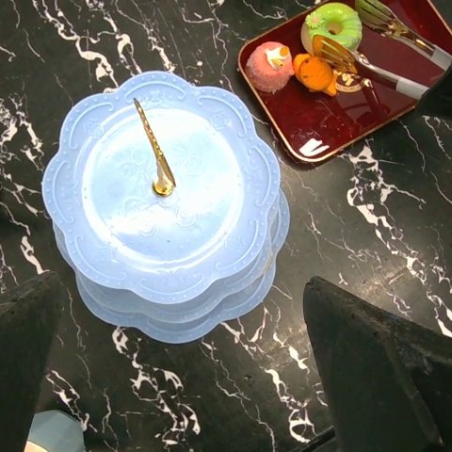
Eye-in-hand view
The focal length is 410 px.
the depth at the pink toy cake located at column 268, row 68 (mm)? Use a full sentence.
The pink toy cake located at column 268, row 68 appears at a camera distance of 469 mm.
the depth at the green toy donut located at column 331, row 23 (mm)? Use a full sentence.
The green toy donut located at column 331, row 23 appears at a camera distance of 471 mm.
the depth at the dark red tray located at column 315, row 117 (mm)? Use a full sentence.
The dark red tray located at column 315, row 117 appears at a camera distance of 489 mm.
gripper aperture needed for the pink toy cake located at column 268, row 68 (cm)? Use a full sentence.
The span of the pink toy cake located at column 268, row 68 from edge to edge is 5.5 cm.
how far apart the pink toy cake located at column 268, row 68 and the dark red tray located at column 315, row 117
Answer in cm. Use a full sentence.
The dark red tray located at column 315, row 117 lies at a distance from the pink toy cake located at column 268, row 68 of about 8.2 cm.
